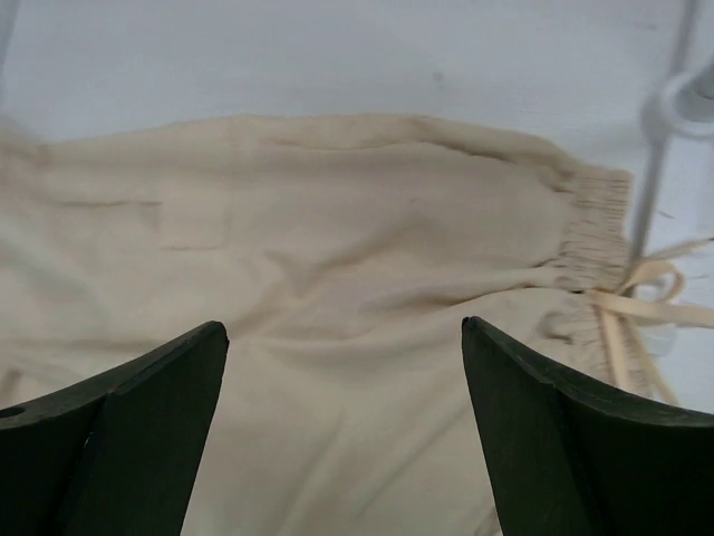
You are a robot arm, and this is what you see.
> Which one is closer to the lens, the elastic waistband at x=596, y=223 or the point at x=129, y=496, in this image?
the point at x=129, y=496
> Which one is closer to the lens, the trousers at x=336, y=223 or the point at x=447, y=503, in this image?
the point at x=447, y=503
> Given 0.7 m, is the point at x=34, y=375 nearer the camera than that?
yes
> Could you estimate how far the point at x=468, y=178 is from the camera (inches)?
14.1 in
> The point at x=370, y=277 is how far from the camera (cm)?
35.7 cm
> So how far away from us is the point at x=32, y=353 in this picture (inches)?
15.8 in
